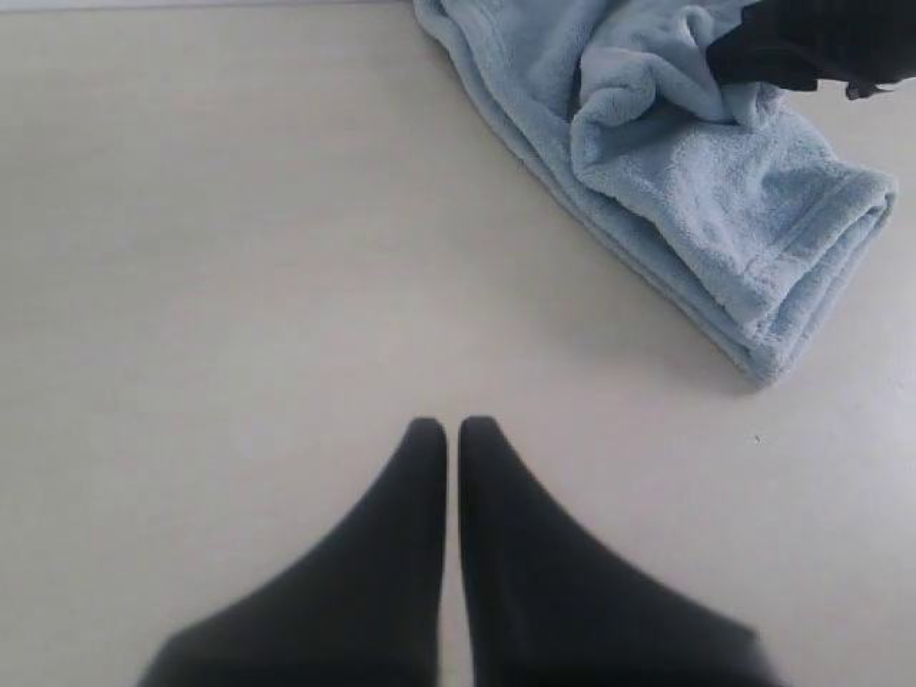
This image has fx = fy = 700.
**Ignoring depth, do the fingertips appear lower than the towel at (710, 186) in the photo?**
Yes.

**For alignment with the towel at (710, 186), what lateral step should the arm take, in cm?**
Probably 14.4 cm to the right.

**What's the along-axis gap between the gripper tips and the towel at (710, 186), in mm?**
The towel at (710, 186): 302 mm.

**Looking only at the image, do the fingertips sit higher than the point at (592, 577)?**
Yes.

